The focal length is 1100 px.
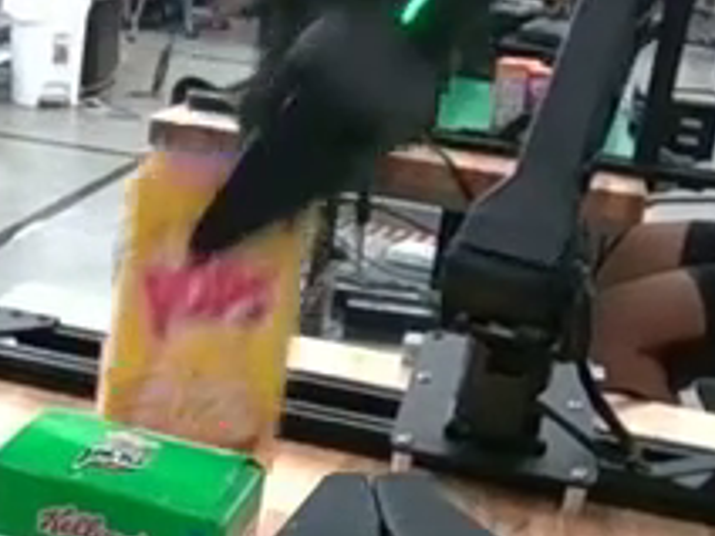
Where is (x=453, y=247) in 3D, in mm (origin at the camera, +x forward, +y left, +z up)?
(658, -56, 11)

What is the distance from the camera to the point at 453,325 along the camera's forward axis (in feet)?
2.234

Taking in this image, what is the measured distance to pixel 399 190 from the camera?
1.716 m

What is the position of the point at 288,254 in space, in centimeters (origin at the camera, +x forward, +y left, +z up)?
(46.6, 3.0, 0.5)

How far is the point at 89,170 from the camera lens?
4851 millimetres

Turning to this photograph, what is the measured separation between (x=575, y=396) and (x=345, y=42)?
16.48 inches

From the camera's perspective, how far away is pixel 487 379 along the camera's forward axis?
0.687m

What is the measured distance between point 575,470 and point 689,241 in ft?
4.544

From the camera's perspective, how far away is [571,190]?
0.654 meters

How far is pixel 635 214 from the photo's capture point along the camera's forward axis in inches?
65.79

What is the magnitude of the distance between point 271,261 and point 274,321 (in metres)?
0.028

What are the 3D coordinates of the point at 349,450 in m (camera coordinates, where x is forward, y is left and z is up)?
(0.706, 0.006, -0.119)

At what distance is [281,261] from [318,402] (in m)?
0.300

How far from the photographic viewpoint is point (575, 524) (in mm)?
659

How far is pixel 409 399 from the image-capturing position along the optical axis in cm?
73.5

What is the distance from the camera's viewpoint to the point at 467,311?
0.669 meters
